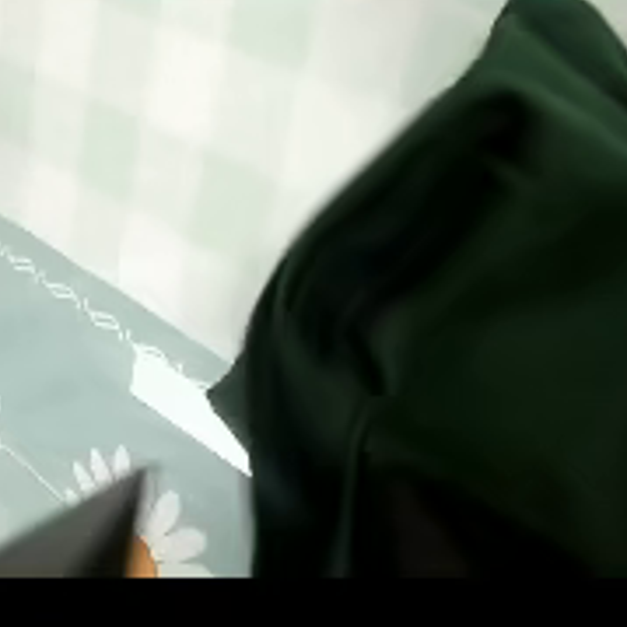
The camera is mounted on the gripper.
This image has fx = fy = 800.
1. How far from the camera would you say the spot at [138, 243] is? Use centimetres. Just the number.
37.8
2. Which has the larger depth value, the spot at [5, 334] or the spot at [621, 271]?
spot at [5, 334]
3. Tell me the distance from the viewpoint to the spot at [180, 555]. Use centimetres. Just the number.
39.9
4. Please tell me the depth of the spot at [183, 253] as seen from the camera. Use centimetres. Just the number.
36.0
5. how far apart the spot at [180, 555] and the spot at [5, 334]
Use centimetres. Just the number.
17.6
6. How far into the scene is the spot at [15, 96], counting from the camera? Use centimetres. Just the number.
41.9
